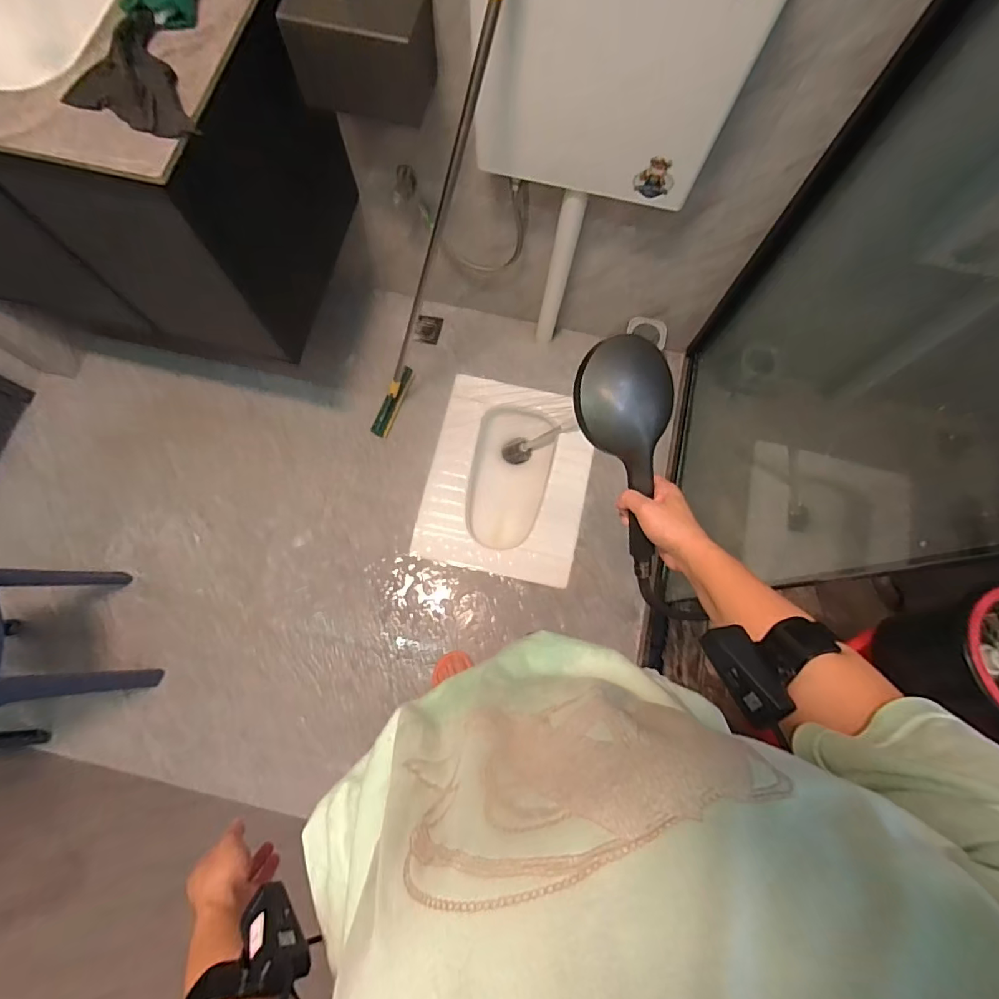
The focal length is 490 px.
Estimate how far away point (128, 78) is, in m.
0.600
